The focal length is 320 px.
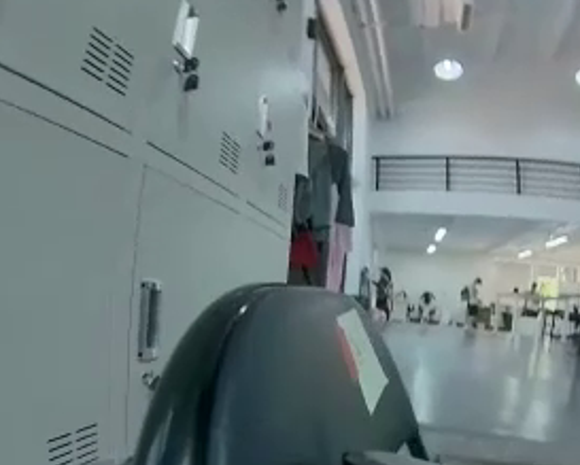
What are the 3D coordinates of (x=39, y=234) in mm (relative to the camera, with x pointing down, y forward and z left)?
(-7, 236, 220)

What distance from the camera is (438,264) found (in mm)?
7407

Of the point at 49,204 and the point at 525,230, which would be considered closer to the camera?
the point at 49,204

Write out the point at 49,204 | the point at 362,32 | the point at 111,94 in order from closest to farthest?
the point at 49,204
the point at 111,94
the point at 362,32

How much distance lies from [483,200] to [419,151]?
164.2 cm

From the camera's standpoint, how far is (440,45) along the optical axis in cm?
607.7

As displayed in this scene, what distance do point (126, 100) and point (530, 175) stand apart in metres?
7.727

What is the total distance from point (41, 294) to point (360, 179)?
6283 mm

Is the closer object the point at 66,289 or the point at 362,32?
the point at 66,289

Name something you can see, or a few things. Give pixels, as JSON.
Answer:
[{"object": "backrest", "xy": [268, 425]}]

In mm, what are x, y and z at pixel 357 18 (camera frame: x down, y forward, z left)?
(-3308, 4688, -1094)

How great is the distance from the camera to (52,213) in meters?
0.250

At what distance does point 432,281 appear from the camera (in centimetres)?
741.1

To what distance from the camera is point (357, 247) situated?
20.051 ft

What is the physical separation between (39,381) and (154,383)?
167mm

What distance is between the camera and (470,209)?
6.424 m

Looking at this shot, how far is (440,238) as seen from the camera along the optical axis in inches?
289.64

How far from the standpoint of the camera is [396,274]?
7.739 metres
